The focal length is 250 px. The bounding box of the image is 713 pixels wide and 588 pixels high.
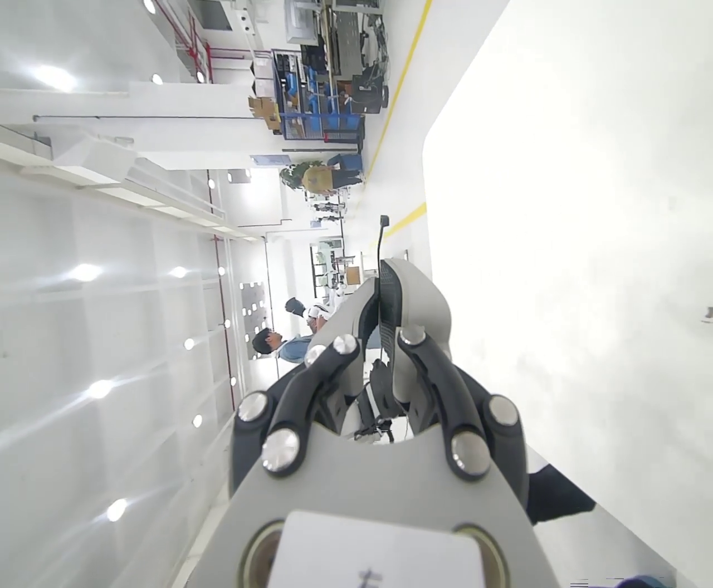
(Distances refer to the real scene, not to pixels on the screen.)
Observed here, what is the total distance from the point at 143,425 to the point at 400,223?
5600mm

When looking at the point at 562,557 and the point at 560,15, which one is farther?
the point at 562,557

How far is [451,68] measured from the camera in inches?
68.15

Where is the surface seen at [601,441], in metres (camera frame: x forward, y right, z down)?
(0.244, 0.220, 0.164)

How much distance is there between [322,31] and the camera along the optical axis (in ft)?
10.156

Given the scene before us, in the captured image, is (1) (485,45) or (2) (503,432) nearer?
(2) (503,432)

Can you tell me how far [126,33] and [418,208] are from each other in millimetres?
6573

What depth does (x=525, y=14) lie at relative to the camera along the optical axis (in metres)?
0.292

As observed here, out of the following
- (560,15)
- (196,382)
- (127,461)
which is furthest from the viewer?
(196,382)

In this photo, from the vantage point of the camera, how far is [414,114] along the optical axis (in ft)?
8.041

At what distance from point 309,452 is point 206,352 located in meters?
7.215

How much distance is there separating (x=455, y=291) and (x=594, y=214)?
300mm

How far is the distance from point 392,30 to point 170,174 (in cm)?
554.8

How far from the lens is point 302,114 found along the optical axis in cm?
421.0

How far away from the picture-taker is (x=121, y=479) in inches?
151.60

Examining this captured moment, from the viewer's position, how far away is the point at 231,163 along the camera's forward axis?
196.29 inches

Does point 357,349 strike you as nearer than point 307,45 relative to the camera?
Yes

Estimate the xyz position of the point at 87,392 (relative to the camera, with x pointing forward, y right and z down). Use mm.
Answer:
(3708, -4351, 1758)

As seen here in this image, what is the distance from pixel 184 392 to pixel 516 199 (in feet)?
22.598

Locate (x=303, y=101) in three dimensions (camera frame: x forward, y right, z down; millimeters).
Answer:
(4203, -1267, -2955)

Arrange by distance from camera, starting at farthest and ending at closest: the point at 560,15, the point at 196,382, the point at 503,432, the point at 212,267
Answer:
1. the point at 212,267
2. the point at 196,382
3. the point at 560,15
4. the point at 503,432

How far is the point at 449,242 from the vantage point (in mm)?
528

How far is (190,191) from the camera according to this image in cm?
609.6
